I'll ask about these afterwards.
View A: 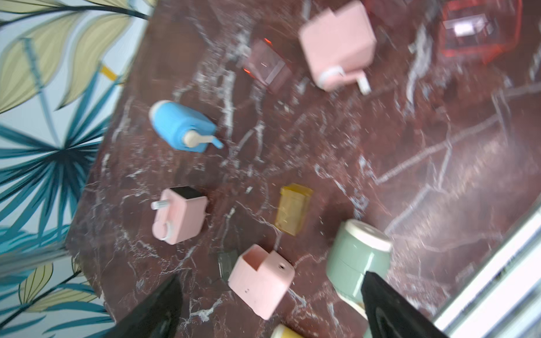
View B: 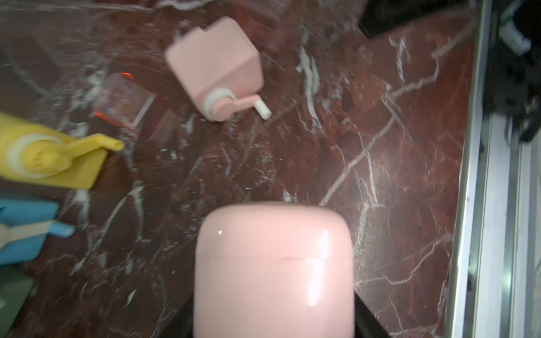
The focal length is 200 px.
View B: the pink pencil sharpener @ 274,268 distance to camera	6 cm
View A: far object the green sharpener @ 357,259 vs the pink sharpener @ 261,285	the pink sharpener
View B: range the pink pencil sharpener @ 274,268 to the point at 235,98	19 cm
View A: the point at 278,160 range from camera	32 cm
